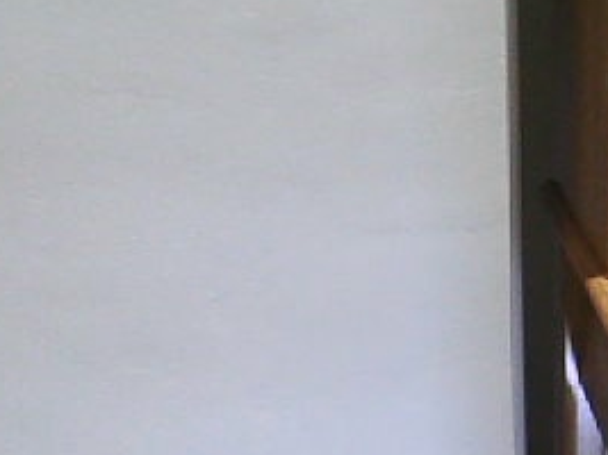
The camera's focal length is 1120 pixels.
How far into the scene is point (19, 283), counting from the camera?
77.5 cm

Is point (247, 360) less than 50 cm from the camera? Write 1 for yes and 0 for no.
0

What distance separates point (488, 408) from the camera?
78.7 cm

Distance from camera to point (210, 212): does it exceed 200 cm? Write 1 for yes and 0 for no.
0

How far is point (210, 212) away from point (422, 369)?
18.3 cm

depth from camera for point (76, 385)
79.8 cm

